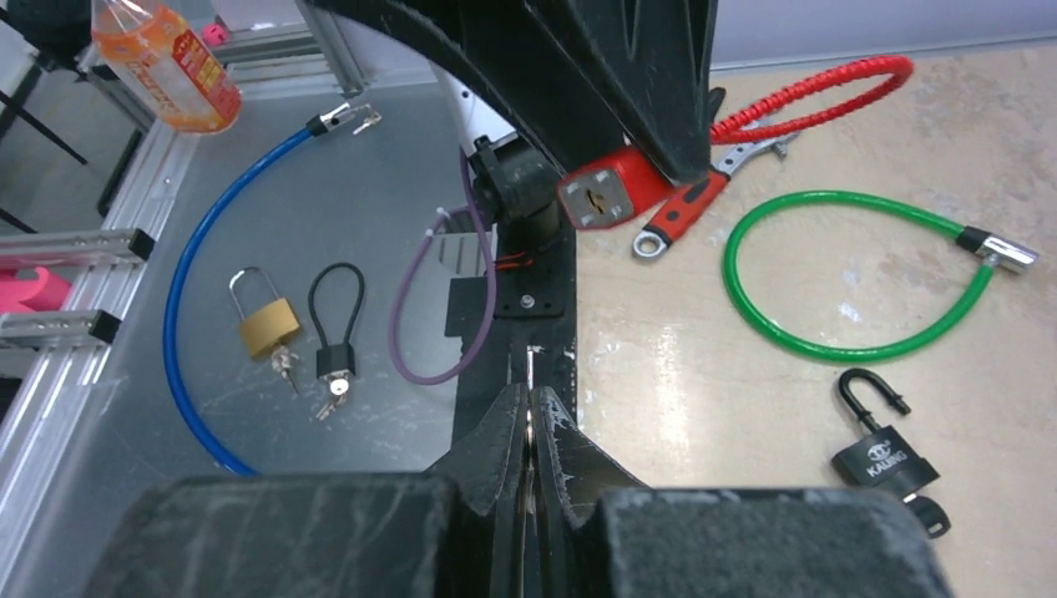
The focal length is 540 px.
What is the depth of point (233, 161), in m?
0.690
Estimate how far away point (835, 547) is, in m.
0.031
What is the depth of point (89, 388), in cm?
56.0
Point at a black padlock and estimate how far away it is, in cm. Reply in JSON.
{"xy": [879, 464], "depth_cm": 40.2}
